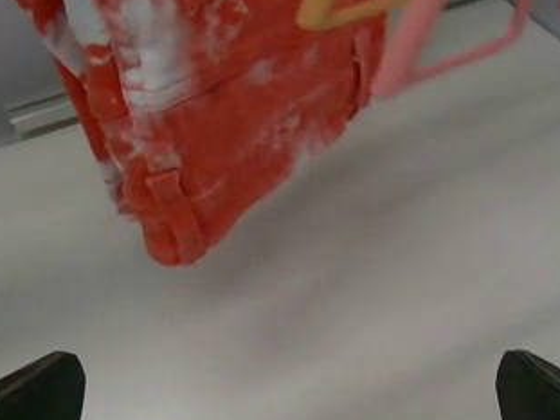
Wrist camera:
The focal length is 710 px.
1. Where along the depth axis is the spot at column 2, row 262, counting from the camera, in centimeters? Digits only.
57.7
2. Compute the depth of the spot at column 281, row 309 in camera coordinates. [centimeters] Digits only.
53.6
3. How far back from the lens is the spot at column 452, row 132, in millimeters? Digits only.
685
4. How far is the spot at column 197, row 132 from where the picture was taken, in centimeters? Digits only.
38.7
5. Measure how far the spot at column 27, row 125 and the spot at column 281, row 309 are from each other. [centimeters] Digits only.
33.1
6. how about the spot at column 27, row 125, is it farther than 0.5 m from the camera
Yes
